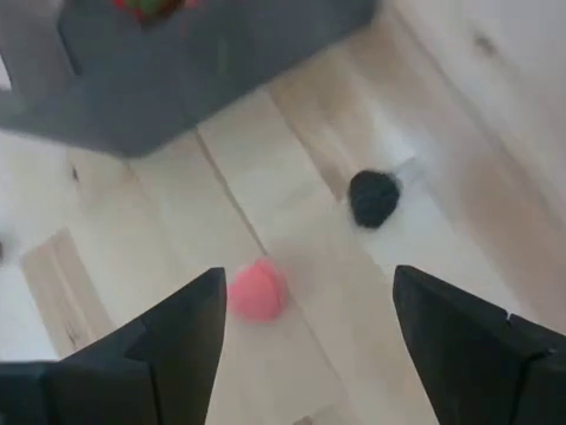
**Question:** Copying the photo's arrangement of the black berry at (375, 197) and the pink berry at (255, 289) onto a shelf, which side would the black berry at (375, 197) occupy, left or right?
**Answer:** right

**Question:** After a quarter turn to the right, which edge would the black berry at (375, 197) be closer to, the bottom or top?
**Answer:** bottom

